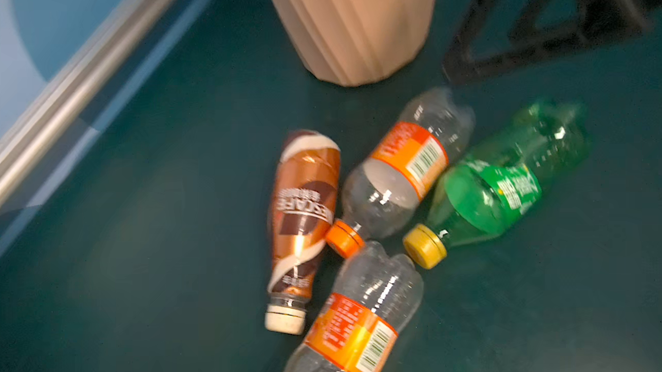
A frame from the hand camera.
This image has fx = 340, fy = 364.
Question: Someone behind the camera has a finger on the green bottle located at x=486, y=192. Should I tell them to slide it right or left to reach the brown bottle located at x=304, y=192?
Answer: Left

Question: If this shot were printed on clear film and looked at from the back, would the brown bottle located at x=304, y=192 appear on the left or right of the green bottle located at x=486, y=192?
Answer: Right

